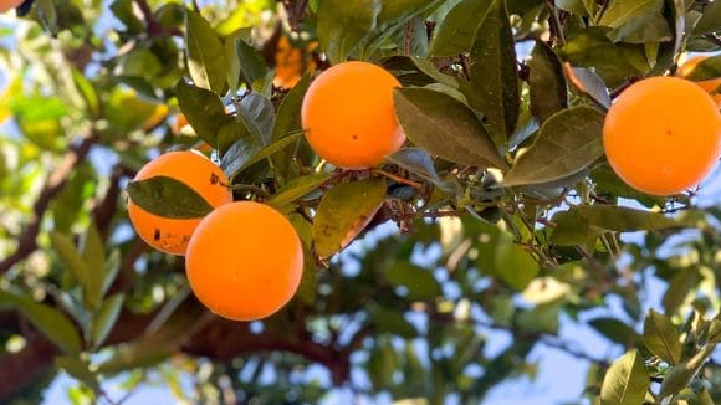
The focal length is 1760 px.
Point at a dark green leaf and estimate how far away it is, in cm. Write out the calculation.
Position in the image: (560, 148)
Endpoints: (507, 185), (602, 117)
Size in the image = √((602 - 507)² + (185 - 117)²) = 117 px
Real size ≈ 7.3 cm
Depth = focal length × real size / size in the image = 1760 × 7.3 / 117 = 109.8 cm
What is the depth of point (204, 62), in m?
1.37
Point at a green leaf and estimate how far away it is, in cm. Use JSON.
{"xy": [494, 72], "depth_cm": 114.0}
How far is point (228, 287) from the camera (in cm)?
115.8
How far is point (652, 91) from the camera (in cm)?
106.4
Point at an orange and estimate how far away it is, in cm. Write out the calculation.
Position in the image: (663, 136)
Endpoints: (608, 159), (717, 111)
Size in the image = √((717 - 608)² + (159 - 111)²) = 119 px
Real size ≈ 7.2 cm
Depth = focal length × real size / size in the image = 1760 × 7.2 / 119 = 106.5 cm
